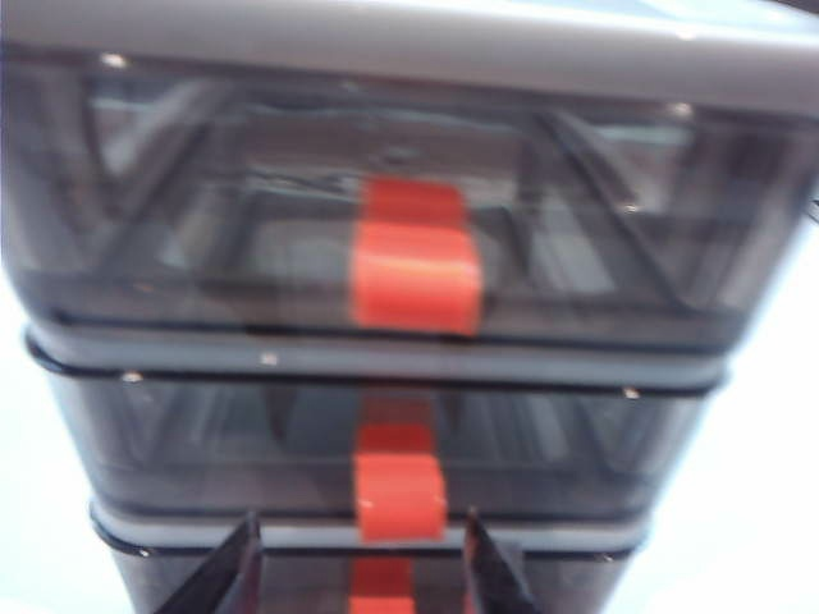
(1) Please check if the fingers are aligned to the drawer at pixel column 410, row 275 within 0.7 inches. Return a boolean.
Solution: false
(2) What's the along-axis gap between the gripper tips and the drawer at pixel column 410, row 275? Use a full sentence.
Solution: The fingertips would draw level with the drawer at pixel column 410, row 275 after a forward move of 7 millimeters.
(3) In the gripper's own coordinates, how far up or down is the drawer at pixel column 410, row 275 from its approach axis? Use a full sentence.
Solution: The gripper's vertical error to the drawer at pixel column 410, row 275, expressed in its own frame, is 44 millimeters up.
